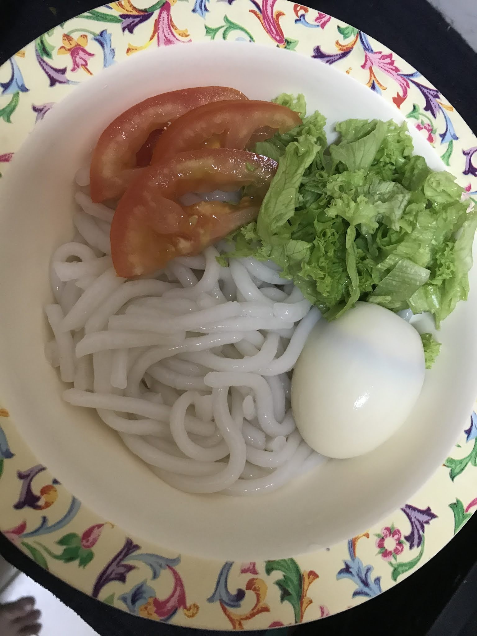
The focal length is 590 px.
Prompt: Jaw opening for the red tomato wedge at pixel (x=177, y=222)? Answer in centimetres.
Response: 3.3cm

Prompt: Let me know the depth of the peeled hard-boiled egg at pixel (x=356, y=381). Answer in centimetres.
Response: 20.5cm

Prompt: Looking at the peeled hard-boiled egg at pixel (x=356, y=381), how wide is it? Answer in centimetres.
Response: 4.3cm

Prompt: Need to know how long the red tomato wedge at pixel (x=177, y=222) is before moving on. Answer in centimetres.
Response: 6.4cm

